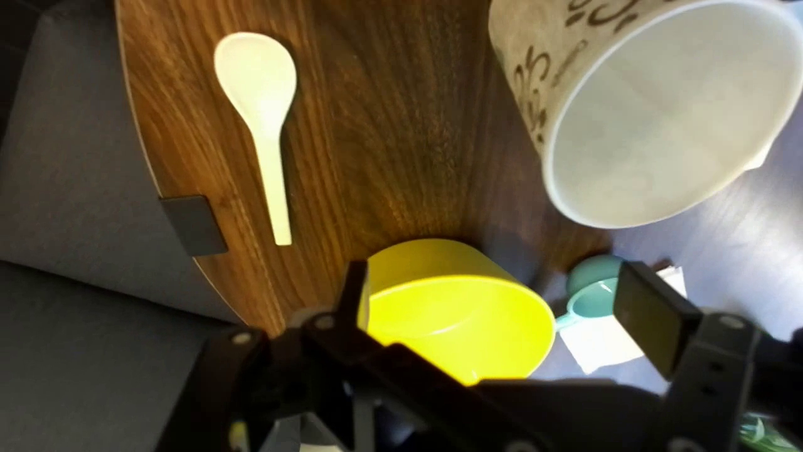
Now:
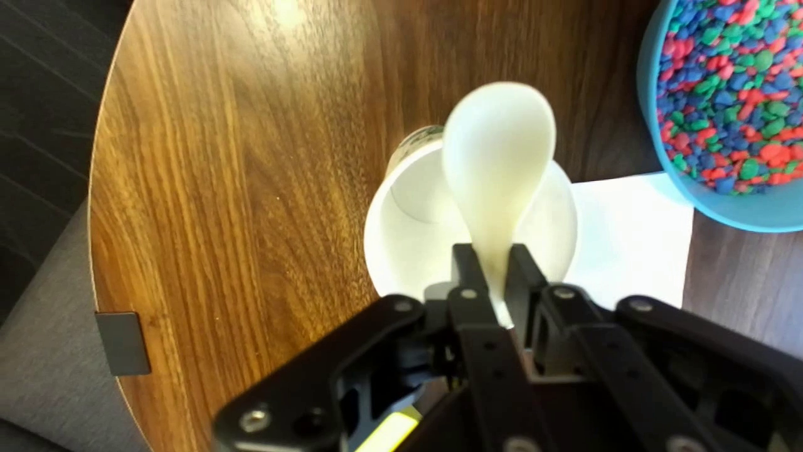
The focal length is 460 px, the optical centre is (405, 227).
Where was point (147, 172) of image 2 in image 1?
[192, 33]
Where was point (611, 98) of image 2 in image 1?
out of view
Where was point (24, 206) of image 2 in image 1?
out of view
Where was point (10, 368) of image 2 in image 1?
[20, 222]
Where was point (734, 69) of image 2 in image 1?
out of view
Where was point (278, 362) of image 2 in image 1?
[356, 231]
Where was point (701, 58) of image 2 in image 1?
out of view
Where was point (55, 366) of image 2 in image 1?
[65, 217]
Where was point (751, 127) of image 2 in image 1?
out of view
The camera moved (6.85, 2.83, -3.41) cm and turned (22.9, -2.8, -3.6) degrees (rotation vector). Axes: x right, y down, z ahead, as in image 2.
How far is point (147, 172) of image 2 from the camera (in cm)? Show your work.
In image 1: (192, 33)
Lens distortion: small
Without the rotation = (192, 33) rotated by (-22.9, 2.8, 3.6) degrees = (241, 218)
Parallax in x = 241 - 147 = 94 px
Pixels from centre = 241 - 405 = -164 px
Depth = (focal length × move right - pixels from centre × move ahead) / parallax = (460 × 6.85 - (-164) × (-3.41)) / 94 = (3151 - 559.24) / 94 = 2591.76 / 94 = 27.6 cm
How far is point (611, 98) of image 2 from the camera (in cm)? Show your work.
In image 1: out of view, so can't triangulate
Depth by eye ≈ 28.1 cm
